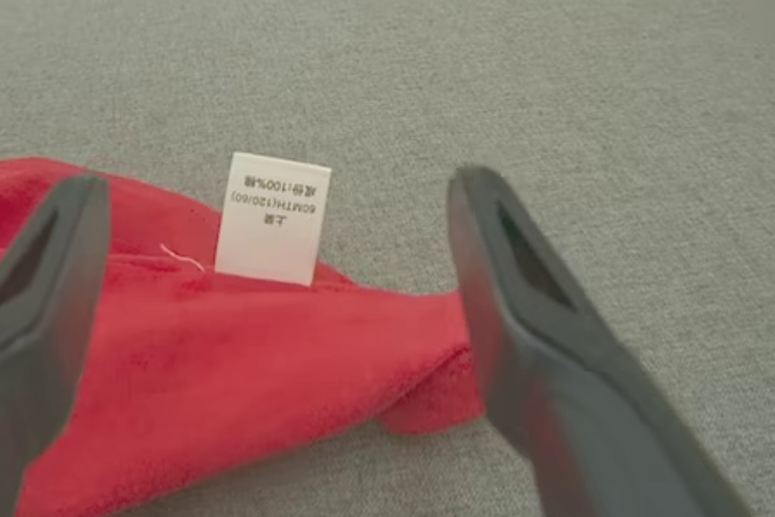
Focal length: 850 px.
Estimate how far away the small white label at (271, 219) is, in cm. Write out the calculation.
Real size: about 3.1 cm
Edge pixels: (262, 278), (282, 160)
Apparent size = sqrt((282 - 262)^2 + (278 - 160)^2) = 120 px
Distance from the camera = focal length * real size / apparent size = 850 * 3.1 / 120 = 22.0 cm
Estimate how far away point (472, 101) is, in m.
0.32
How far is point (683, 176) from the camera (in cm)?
28.2
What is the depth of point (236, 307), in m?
0.20
